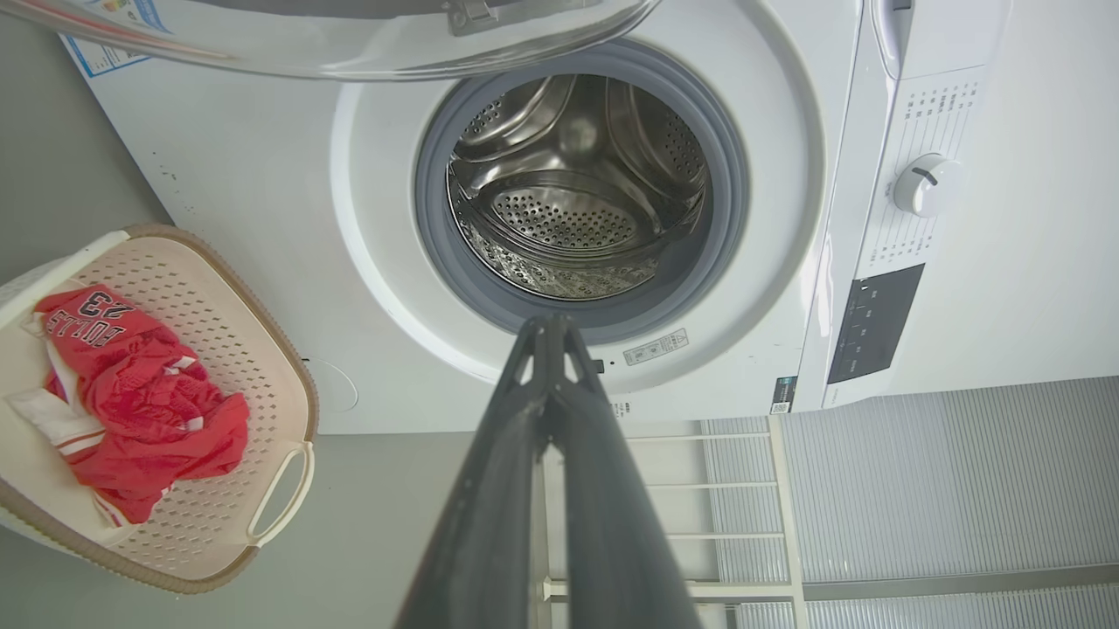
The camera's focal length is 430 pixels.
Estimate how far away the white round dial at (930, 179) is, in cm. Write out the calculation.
True size ≈ 5.7 cm
Edge pixels: (915, 214), (940, 156)
Size in the image = √((940 − 915)² + (214 − 156)²) = 63 px
Distance from the camera = focal length × true size ÷ size in the image = 430 × 5.7 ÷ 63 = 38.9 cm
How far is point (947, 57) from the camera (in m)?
0.344
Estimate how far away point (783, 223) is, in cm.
43.5
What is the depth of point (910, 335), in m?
0.518
